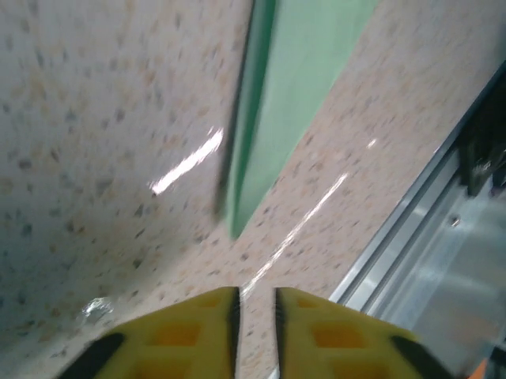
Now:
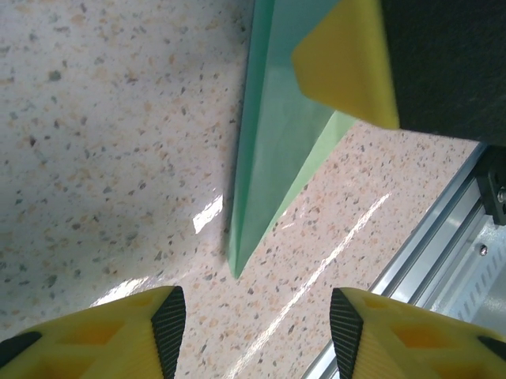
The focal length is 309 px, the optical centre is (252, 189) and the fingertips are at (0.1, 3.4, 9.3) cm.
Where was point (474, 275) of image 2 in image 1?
[440, 252]
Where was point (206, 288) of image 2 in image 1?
[195, 253]
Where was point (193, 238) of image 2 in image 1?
[182, 189]
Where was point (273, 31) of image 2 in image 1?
out of view
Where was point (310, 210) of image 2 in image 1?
[313, 166]
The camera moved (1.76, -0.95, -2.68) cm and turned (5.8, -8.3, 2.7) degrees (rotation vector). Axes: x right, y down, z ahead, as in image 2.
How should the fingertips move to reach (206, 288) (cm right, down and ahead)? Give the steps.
Same point in image 1: (195, 253)
Lens distortion: small
With the camera's turn undone = (195, 253) rotated by (-5.8, 8.3, -2.7) degrees = (243, 287)
Shift in x = 243 - 206 = 37 px
Pixels from centre = 243 - 252 = -9 px
Depth = (focal length * move right - pixels from centre * move ahead) / shift = (309 * 1.76 - (-9) * (-2.68)) / 37 = (543.84 - 24.12) / 37 = 519.72 / 37 = 14.0 cm
Right of the camera = (x - centre x) * depth / focal length = (206 - 252) * 14.0 / 309 = -2.1 cm
Down from the camera = (y - centre y) * depth / focal length = (288 - 189) * 14.0 / 309 = 4.5 cm
From the fingertips = (right, down, depth) - fingertips = (-2.1, 4.5, 14.0) - (0.1, 3.4, 9.3) = (-2.2, 1.1, 4.7) cm
Would closing now pinch that exact spot? no
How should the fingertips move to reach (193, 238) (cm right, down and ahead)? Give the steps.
Same point in image 1: (182, 189)
Lens distortion: small
With the camera's turn undone = (182, 189) rotated by (-5.8, 8.3, -2.7) degrees = (228, 222)
Shift in x = 228 - 193 = 35 px
Pixels from centre = 228 - 252 = -24 px
Depth = (focal length * move right - pixels from centre * move ahead) / shift = (309 * 1.76 - (-24) * (-2.68)) / 35 = (543.84 - 64.32) / 35 = 479.52 / 35 = 13.7 cm
Right of the camera = (x - centre x) * depth / focal length = (193 - 252) * 13.7 / 309 = -2.6 cm
Down from the camera = (y - centre y) * depth / focal length = (238 - 189) * 13.7 / 309 = 2.2 cm
From the fingertips = (right, down, depth) - fingertips = (-2.6, 2.2, 13.7) - (0.1, 3.4, 9.3) = (-2.7, -1.2, 4.4) cm
Would closing now pinch that exact spot? no
